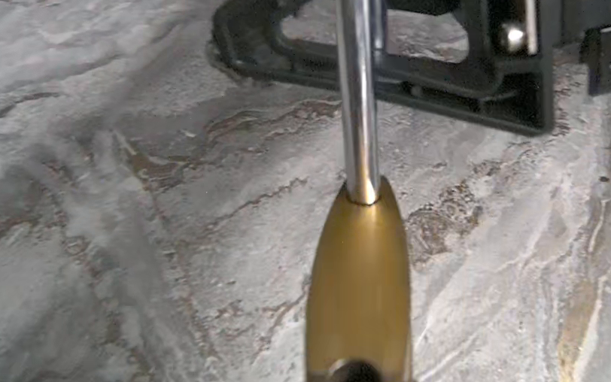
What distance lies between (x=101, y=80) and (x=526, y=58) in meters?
0.258

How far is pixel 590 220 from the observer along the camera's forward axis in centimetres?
28.3

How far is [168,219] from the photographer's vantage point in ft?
0.893

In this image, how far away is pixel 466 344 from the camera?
0.828 ft

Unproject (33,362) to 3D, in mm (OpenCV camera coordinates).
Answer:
(-114, 67, 243)

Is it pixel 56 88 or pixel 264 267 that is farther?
pixel 56 88

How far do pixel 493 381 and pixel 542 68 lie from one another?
0.180m

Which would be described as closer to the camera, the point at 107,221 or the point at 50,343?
the point at 50,343

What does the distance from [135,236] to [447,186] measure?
0.552 ft

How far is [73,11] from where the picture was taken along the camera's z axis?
324mm

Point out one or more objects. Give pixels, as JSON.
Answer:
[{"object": "brass padlock", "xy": [358, 271]}]

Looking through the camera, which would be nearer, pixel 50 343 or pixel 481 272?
pixel 50 343

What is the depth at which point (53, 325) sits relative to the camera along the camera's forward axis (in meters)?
0.249

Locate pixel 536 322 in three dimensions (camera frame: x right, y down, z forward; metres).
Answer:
(0.121, 0.063, 0.258)

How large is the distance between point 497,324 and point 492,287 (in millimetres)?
18

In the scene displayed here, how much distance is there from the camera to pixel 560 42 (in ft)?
0.364

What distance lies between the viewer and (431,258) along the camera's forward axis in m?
0.269

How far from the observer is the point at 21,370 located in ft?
0.794
